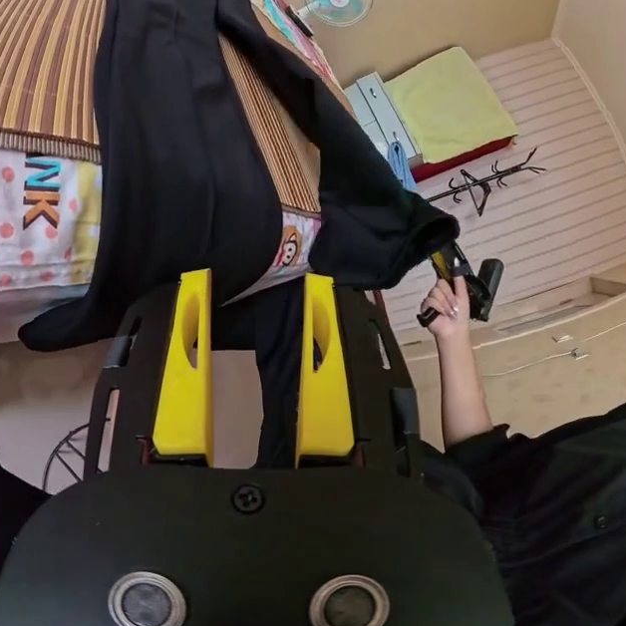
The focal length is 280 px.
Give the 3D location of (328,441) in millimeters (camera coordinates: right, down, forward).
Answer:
(5, 33, 69)

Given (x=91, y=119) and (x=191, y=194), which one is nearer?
(x=91, y=119)

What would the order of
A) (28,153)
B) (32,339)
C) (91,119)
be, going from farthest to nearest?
(32,339), (91,119), (28,153)

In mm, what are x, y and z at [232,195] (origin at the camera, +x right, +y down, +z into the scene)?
(-85, -127, 279)

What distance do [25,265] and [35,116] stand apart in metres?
0.114

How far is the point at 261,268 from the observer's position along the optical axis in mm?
358

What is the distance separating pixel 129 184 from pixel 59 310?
0.140m

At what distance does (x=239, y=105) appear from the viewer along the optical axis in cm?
33.5

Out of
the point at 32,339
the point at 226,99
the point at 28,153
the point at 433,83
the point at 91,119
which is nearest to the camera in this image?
the point at 28,153

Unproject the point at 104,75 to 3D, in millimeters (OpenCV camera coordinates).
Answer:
(-174, -206, 141)

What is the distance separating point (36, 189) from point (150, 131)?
0.115 meters

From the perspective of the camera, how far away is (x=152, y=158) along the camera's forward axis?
0.611 feet

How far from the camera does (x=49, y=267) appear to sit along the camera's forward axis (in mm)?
146

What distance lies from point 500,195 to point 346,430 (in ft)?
10.045

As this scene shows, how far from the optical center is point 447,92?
1.943 meters

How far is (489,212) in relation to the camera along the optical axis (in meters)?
2.359

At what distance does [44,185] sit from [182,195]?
12.2 cm

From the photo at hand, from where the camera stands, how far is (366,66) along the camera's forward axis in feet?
6.366

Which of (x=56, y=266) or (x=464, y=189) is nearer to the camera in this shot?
(x=56, y=266)

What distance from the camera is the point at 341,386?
0.267ft

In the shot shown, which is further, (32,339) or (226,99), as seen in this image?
(226,99)

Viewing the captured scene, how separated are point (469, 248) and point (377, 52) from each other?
2.000 metres

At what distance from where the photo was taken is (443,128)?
6.775 feet
